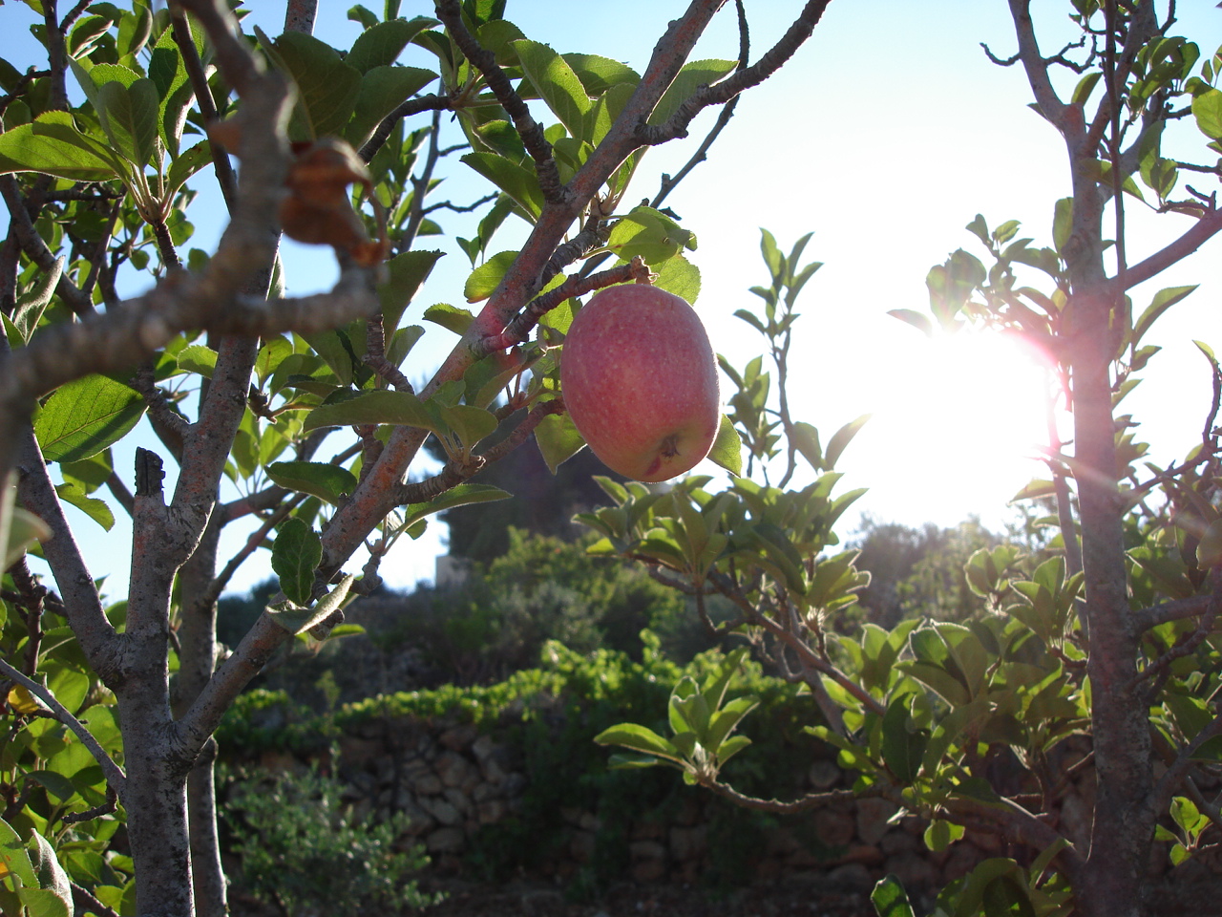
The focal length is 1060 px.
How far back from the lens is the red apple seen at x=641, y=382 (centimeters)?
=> 44.8 centimeters
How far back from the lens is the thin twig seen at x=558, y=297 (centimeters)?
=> 42.8 centimeters
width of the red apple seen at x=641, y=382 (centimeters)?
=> 6.6 centimeters
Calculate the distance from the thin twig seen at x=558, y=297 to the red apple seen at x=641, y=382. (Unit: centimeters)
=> 5.1 centimeters
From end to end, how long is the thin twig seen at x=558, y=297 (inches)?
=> 2.9 inches
